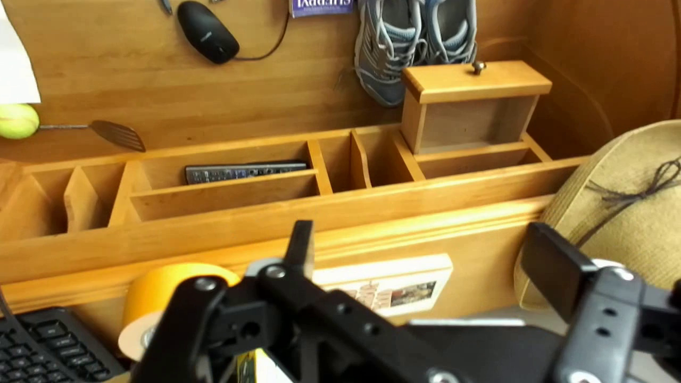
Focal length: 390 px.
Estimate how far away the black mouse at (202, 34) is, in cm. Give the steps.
True size ≈ 5.9 cm
Edges: (191, 45), (219, 19)
Size in the image = sqrt((219 - 191)^2 + (45 - 19)^2) = 38 px
Depth = focal length * true size / size in the image = 390 * 5.9 / 38 = 60.6 cm
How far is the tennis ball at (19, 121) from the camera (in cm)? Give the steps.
True size ≈ 5.5 cm
Edges: (19, 103), (19, 139)
Size in the image = 139 - 103 = 36 px
Depth = focal length * true size / size in the image = 390 * 5.5 / 36 = 59.6 cm
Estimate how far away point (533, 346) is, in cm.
8.8
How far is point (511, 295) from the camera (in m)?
0.60
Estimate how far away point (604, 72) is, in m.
0.62
